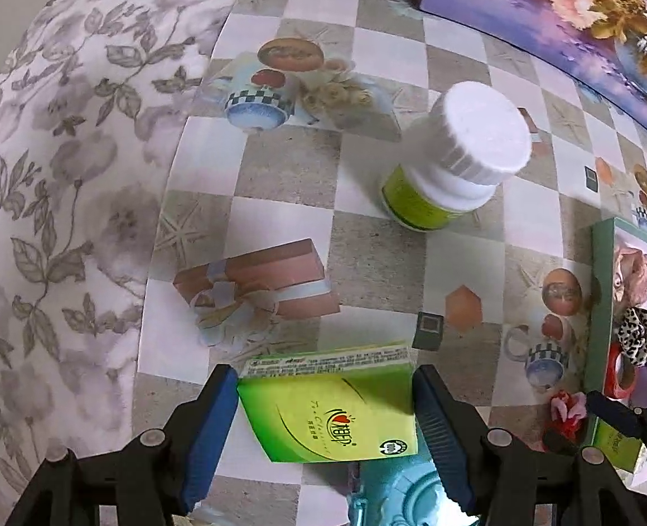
Q: Distance of the green tissue pack at (332, 411) from the lens? No need to be exact. Say it as you would aloud.
A: Eleven centimetres.
Q: Kindly provide the distance between the green tissue pack at (332, 411) and the turquoise case at (408, 525). No need to be exact. Say it as you would aloud.
A: Seven centimetres.
Q: What's the 3D distance the point at (498, 353) to the white-capped green bottle at (452, 163)? No need to be exact. Say it as you would aloud.
A: Fifteen centimetres.
Q: how far away is the point at (197, 158) from the point at (585, 176)
No need to be exact. Say it as you would aloud.
A: Thirty-five centimetres.
Q: What depth does the camera see the turquoise case at (408, 525) at? No need to be exact. Say it as you would aloud.
A: Eleven centimetres.
